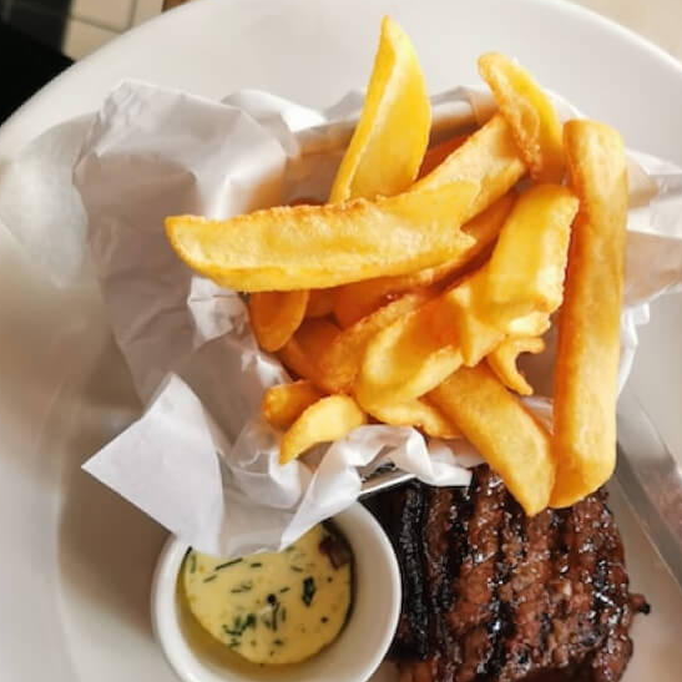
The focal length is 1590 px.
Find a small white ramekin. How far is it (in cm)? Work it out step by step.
Location: (302, 676)
Opposite edges: (172, 666), (399, 606)
Size in pixels = sqrt((399 - 172)**2 + (666 - 606)**2) = 235 px
Real size ~ 6.9 cm
Depth = focal length * real size / size in pixels = 1590 * 6.9 / 235 = 46.7 cm
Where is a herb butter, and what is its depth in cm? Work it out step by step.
Location: (273, 597)
Opposite edges: (190, 609), (352, 587)
Size in pixels = sqrt((352 - 190)**2 + (609 - 587)**2) = 163 px
Real size ~ 4.9 cm
Depth = focal length * real size / size in pixels = 1590 * 4.9 / 163 = 47.8 cm
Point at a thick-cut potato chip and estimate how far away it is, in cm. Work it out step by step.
Location: (591, 312)
Opposite edges: (576, 499), (602, 125)
Size in pixels = sqrt((602 - 576)**2 + (499 - 125)**2) = 375 px
Real size ~ 9.7 cm
Depth = focal length * real size / size in pixels = 1590 * 9.7 / 375 = 41.1 cm
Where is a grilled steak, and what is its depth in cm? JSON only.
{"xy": [509, 665], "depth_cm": 48.7}
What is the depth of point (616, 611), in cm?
49.6
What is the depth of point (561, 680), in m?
0.494
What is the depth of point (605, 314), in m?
0.412
